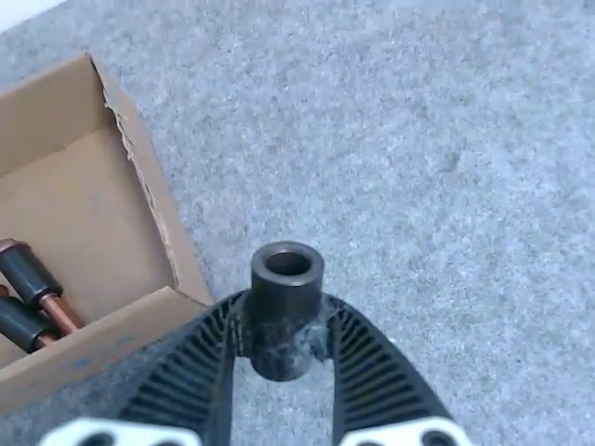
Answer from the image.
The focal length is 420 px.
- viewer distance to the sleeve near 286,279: 4.0 in
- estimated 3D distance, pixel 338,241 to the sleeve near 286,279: 5.0 in
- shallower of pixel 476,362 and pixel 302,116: Pixel 476,362
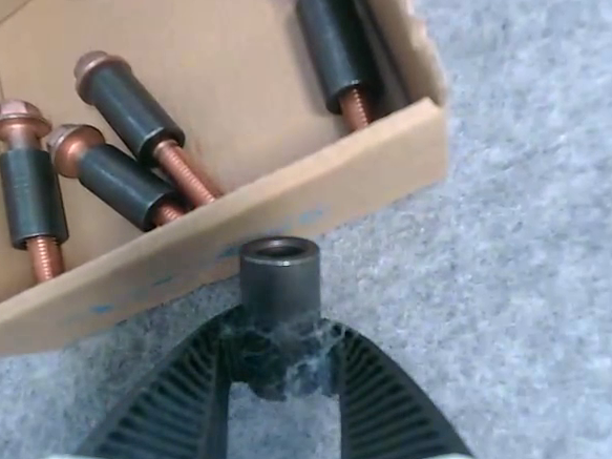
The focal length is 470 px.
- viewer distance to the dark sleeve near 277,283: 4.0 in
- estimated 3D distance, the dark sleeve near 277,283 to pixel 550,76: 3.9 in
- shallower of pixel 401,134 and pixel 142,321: Pixel 401,134
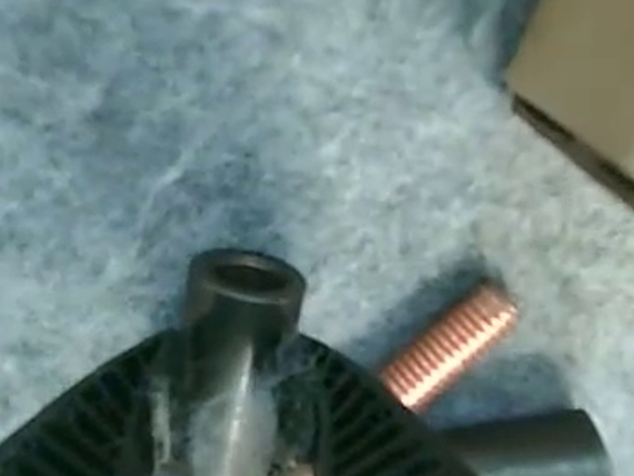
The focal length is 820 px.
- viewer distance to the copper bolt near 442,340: 4.5 in
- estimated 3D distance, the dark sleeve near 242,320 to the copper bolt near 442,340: 1.2 in
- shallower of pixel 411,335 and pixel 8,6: Pixel 8,6
